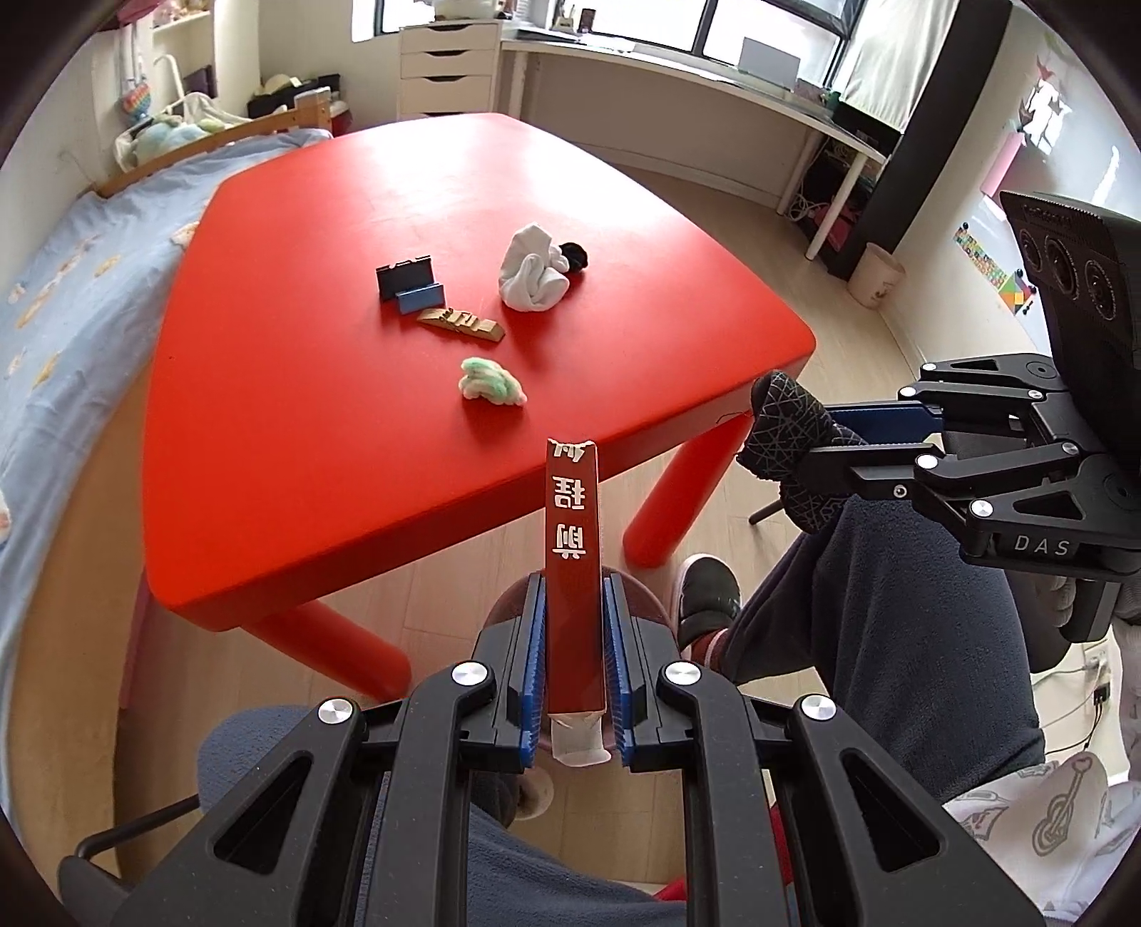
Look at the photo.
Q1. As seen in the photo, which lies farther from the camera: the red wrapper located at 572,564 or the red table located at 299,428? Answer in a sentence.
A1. Between the red wrapper located at 572,564 and the red table located at 299,428, the greater distance from the camera belongs to the red table.

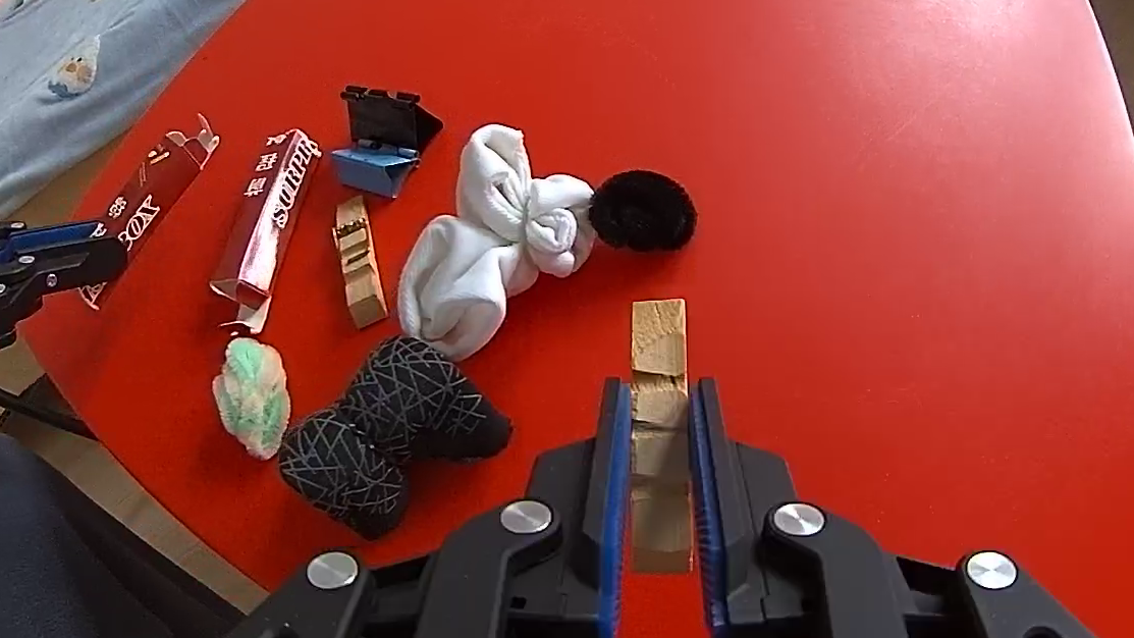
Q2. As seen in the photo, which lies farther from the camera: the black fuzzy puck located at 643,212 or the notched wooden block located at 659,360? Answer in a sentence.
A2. Between the black fuzzy puck located at 643,212 and the notched wooden block located at 659,360, the greater distance from the camera belongs to the black fuzzy puck.

